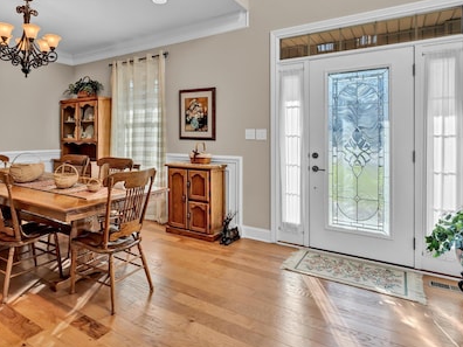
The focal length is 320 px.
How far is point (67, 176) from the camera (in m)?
2.63
